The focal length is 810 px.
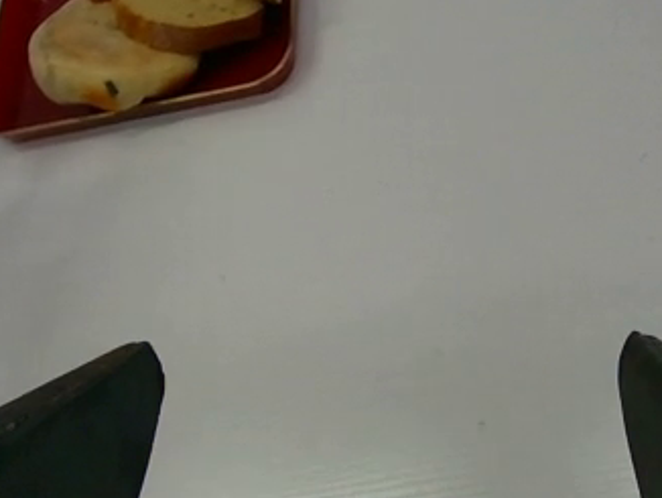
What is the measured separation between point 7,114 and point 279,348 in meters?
0.28

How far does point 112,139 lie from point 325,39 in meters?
0.16

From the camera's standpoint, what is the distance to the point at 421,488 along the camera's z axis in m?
0.39

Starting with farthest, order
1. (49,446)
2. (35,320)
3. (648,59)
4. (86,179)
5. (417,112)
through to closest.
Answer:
(86,179)
(35,320)
(417,112)
(648,59)
(49,446)

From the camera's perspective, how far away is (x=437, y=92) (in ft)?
1.57

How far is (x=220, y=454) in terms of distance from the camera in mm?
432

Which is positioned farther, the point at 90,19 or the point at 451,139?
the point at 90,19

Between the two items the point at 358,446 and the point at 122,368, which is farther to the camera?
the point at 358,446

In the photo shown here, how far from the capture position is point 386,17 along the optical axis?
516mm

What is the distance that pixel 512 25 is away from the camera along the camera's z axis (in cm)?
48.0

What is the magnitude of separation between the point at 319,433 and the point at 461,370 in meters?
0.08

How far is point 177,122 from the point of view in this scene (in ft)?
1.77

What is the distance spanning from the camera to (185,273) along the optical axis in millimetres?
487

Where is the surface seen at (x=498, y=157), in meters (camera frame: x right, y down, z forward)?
(0.095, -0.051, 0.446)

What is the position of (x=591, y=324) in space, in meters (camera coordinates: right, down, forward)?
(0.130, 0.038, 0.390)

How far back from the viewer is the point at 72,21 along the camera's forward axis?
21.08 inches

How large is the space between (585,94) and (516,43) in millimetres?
57

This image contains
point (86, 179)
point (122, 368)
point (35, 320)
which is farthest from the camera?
point (86, 179)

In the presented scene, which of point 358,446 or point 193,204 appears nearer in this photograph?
point 358,446

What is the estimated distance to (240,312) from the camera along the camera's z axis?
0.46 meters

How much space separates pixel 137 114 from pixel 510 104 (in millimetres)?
246

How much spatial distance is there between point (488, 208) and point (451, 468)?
0.463 feet

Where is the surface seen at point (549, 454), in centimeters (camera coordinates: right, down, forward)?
(10.4, 9.8, 37.3)
